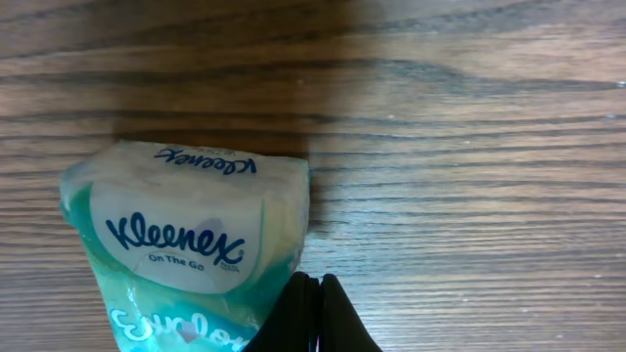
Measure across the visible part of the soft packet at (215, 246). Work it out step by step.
True size ≈ 5.3 cm
Edges: (84, 246), (302, 246)
Apparent size = 302 - 84 = 218 px
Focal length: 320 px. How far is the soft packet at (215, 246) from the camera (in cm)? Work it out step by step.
Depth = focal length * true size / apparent size = 320 * 5.3 / 218 = 7.8 cm
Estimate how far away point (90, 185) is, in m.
0.073
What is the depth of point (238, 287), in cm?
7.5
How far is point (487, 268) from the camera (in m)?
0.115
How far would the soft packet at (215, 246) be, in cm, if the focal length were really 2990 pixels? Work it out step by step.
Depth = focal length * true size / apparent size = 2990 * 5.3 / 218 = 72.7 cm
